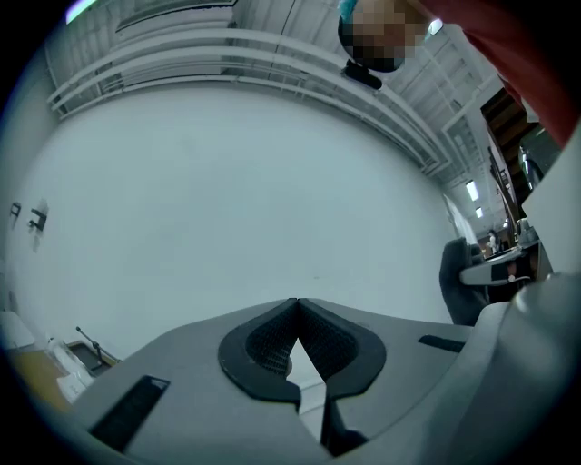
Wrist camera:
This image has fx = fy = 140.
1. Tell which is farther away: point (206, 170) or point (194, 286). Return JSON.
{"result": "point (206, 170)"}
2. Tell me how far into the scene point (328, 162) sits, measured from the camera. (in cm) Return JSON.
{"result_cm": 78.1}
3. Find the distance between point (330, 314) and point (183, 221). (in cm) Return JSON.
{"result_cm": 53.1}
